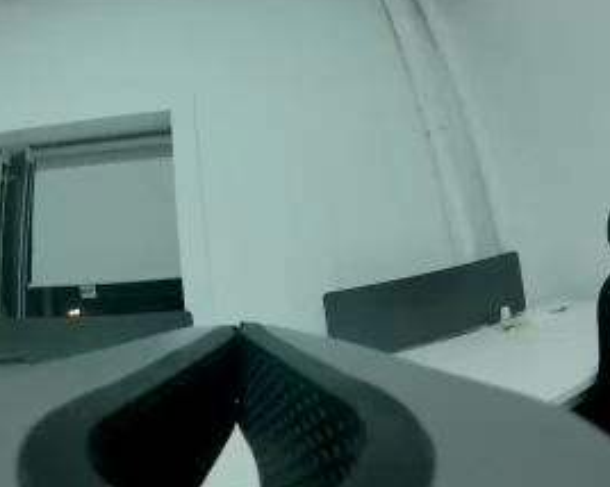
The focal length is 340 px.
**Question:** Let me know the depth of the surface at [529, 240]. Round it.
**Answer:** roughly 1.36 m

**Question:** What's the z-distance of the surface at [224, 262] from the camera? Round it.
**Answer:** roughly 1.23 m

**Question:** Distance from the surface at [529, 240] to the surface at [224, 262]? Round it.
**Answer:** roughly 1.22 m

**Question:** Find the distance between the surface at [374, 340] and the camera. Round it.
**Answer:** roughly 1.19 m

**Question:** depth of the surface at [388, 265]
Round it.
**Answer:** roughly 1.36 m

**Question:** Say the depth of the surface at [547, 19]. Round it.
**Answer:** roughly 1.04 m

**Question:** In the actual world, the surface at [71, 17] is how far from the surface at [388, 265]? Round it.
**Answer:** roughly 1.82 m

